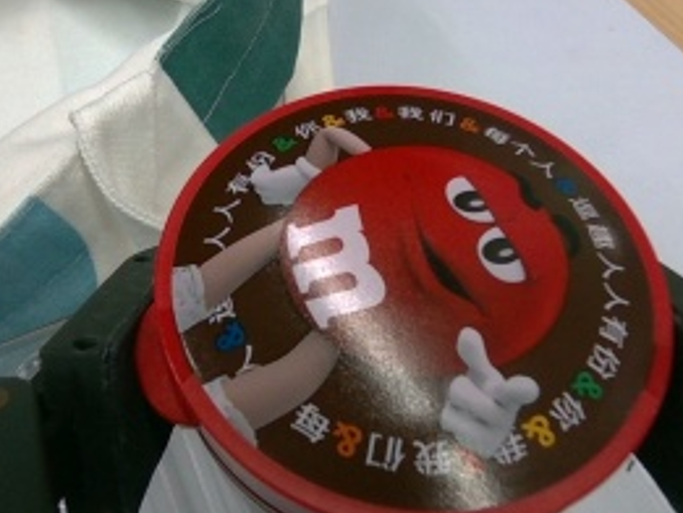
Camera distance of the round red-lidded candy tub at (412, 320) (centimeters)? About 7.3 cm from the camera.
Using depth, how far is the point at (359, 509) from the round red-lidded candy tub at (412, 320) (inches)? Around 0.9 in.
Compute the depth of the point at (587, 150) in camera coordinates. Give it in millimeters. About 261 mm from the camera.
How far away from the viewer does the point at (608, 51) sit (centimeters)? Estimated at 29.6 cm.
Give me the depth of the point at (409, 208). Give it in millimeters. 82 mm, roughly.
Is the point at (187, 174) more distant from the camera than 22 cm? No.
